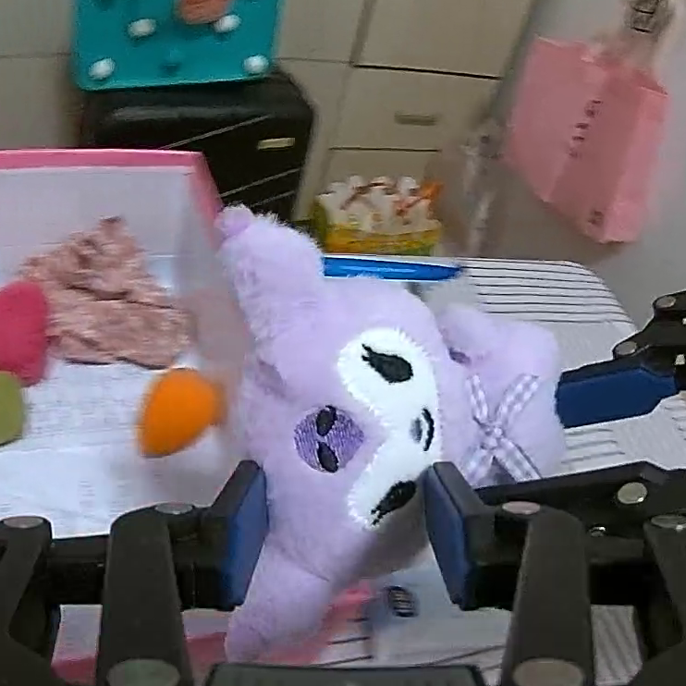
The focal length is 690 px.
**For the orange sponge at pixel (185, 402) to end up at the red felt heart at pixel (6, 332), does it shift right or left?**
Left

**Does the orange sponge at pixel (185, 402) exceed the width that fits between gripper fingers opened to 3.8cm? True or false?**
True

